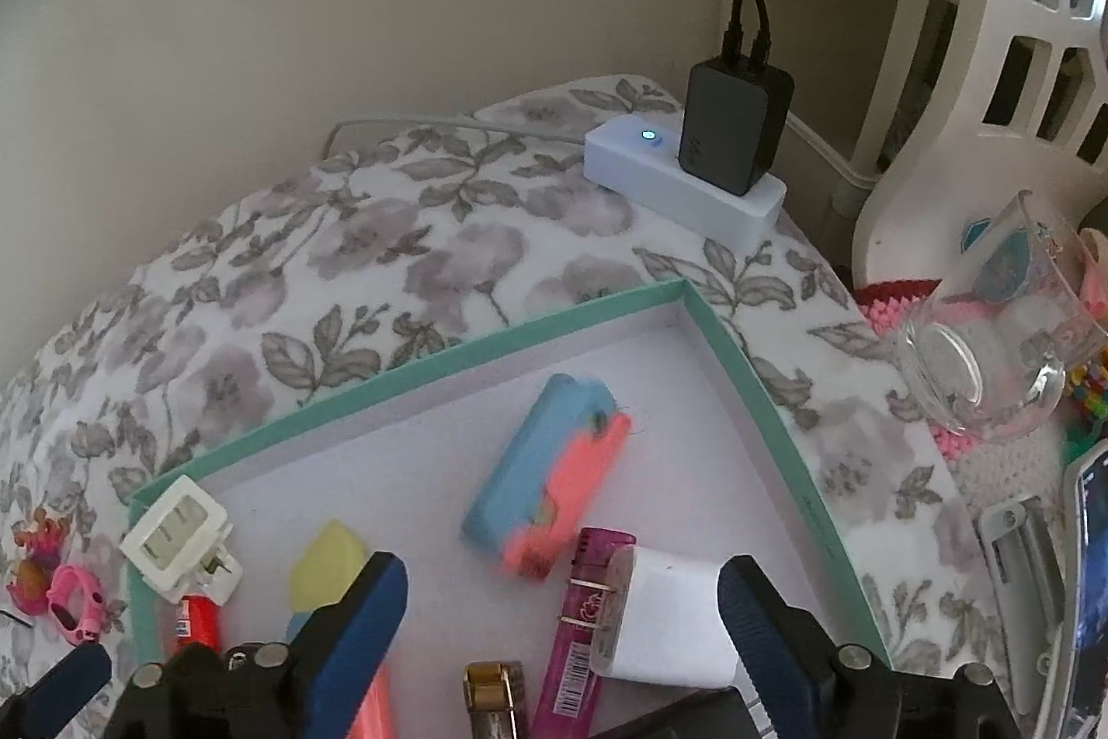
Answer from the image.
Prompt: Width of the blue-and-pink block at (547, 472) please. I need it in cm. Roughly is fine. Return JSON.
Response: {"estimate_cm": 4}

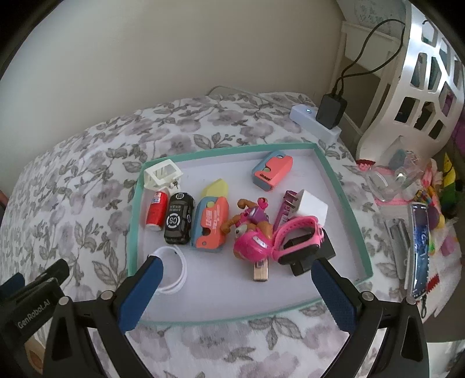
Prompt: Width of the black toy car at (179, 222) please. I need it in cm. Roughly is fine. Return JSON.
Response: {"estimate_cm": 3}

